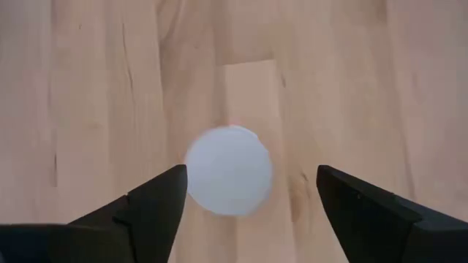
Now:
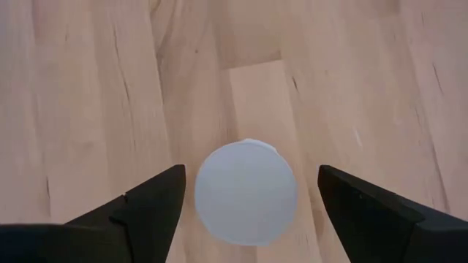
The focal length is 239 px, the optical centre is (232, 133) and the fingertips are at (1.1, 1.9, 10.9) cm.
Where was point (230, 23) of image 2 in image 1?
[229, 23]
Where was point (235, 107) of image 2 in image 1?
[227, 100]
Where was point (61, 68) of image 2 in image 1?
[74, 55]
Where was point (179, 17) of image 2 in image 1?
[182, 14]
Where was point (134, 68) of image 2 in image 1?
[138, 59]
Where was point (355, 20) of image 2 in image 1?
[344, 26]
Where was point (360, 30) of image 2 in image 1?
[348, 36]
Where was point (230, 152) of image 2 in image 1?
[217, 137]
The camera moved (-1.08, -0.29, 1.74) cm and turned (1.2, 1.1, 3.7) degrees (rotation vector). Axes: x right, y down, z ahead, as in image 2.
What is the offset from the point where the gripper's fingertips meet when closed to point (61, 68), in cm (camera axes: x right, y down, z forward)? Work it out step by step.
In image 1: (74, 55)
Lens distortion: small
With the camera's turn undone = (74, 55) rotated by (-1.2, -1.1, -3.7) degrees = (64, 70)
Shift in x = 64 − 61 = 3 px, too small to triangulate
Estimated depth ≈ 17.8 cm
Right of the camera ≈ -12.9 cm
Down from the camera ≈ -5.0 cm
Offset = (right, down, depth) − fingertips = (-12.9, -5.0, 17.8) − (1.1, 1.9, 10.9) = (-14.0, -6.9, 6.9) cm
Between the fingers? no
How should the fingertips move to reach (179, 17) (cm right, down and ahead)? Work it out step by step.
In image 1: (182, 14)
Lens distortion: small
With the camera's turn undone = (182, 14) rotated by (-1.2, -1.1, -3.7) degrees = (170, 23)
Shift in x = 170 − 179 = -9 px, too small to triangulate
Estimated depth ≈ 17.9 cm
Right of the camera = (x − centre x) × depth ÷ focal length = (179 − 232) × 17.9 ÷ 239 = -4.0 cm
Down from the camera = (y − centre y) × depth ÷ focal length = (17 − 133) × 17.9 ÷ 239 = -8.7 cm
Offset = (right, down, depth) − fingertips = (-4.0, -8.7, 17.9) − (1.1, 1.9, 10.9) = (-5.1, -10.6, 7.0) cm
Between the fingers? no
